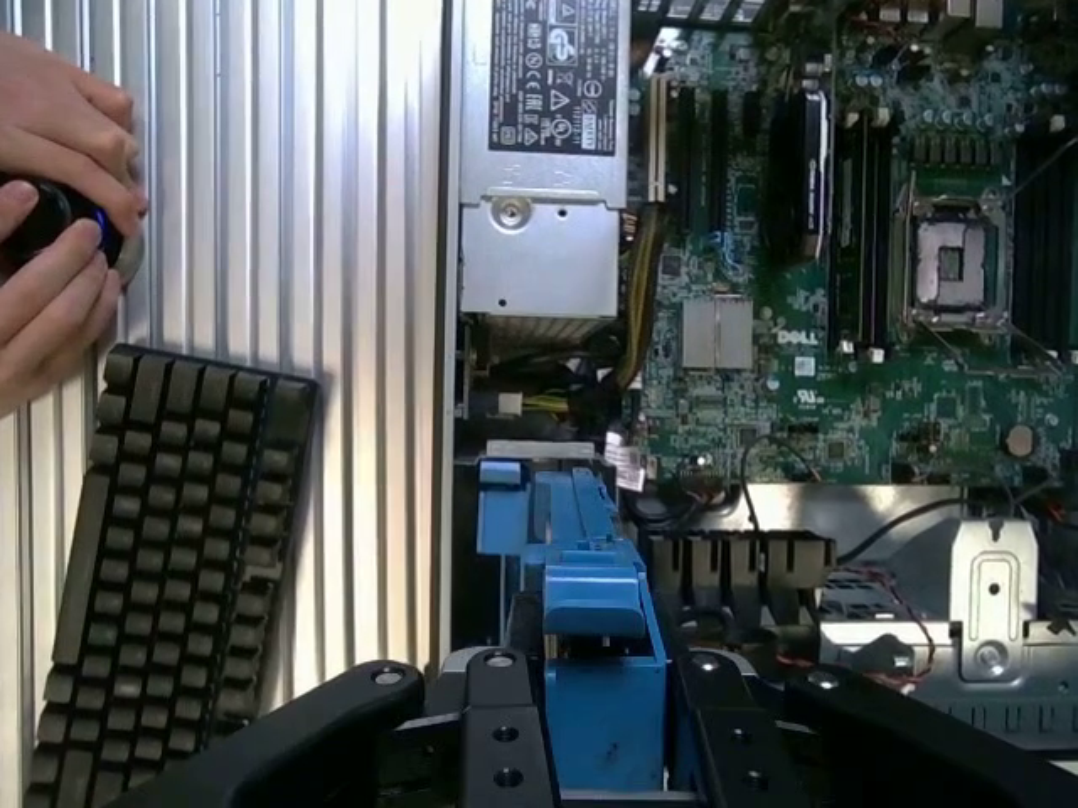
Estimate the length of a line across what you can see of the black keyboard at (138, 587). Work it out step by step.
Real size ≈ 12.0 cm
Edge pixels: (67, 574), (271, 613)
Size in the image = √((271 - 67)² + (613 - 574)²) = 208 px
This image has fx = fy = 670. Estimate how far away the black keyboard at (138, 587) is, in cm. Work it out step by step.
Distance = focal length · real size / size in the image = 670 · 12.0 / 208 = 38.7 cm
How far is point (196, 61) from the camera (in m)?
0.419
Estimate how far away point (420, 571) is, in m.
0.435
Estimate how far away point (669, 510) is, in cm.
41.4
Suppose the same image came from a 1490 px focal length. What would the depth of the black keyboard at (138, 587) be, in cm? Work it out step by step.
Distance = focal length · real size / size in the image = 1490 · 12.0 / 208 = 86.0 cm
